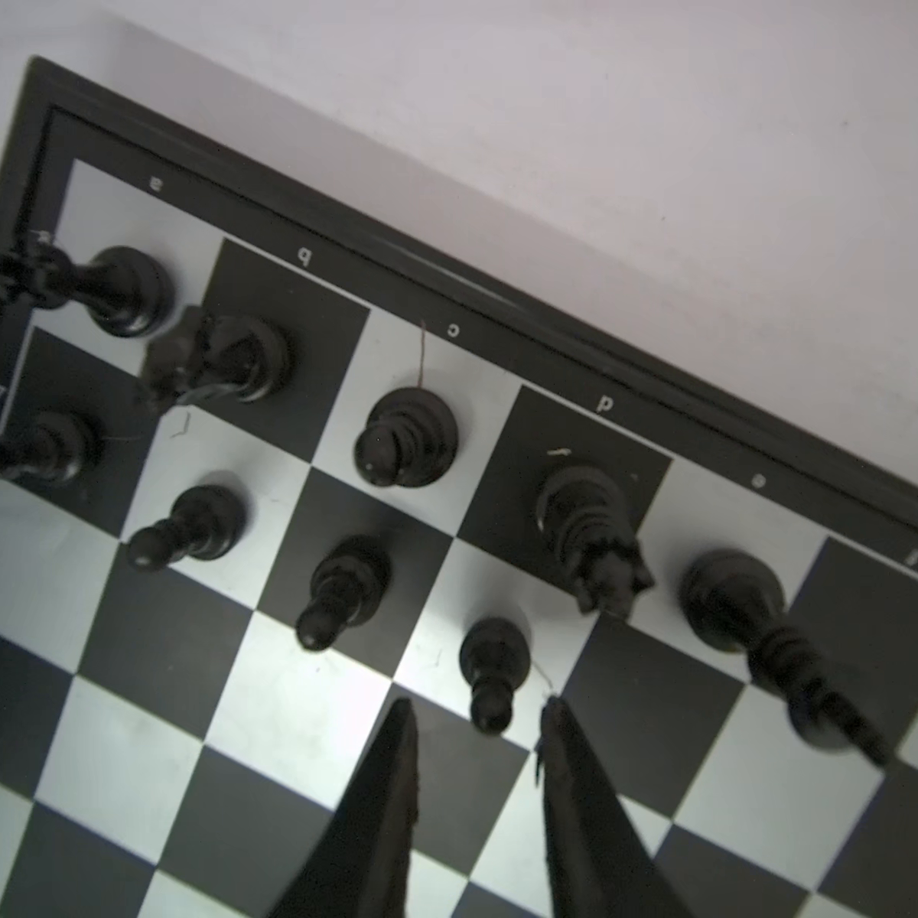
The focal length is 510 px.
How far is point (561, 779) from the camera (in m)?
0.074
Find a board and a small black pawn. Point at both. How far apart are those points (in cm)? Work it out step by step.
Board: pixel (107, 753), depth ≈ 12.8 cm
Small black pawn: pixel (199, 533), depth ≈ 10.9 cm
Gap in the image plane ≈ 6.5 cm
Depth gap = 12.8 - 10.9 = 1.9 cm
Straight-line distance = √(gap in the image plane² + depth gap²) = √(6.5² + 1.9²) = 6.8 cm
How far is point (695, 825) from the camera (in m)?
0.118
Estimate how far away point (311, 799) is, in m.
0.125
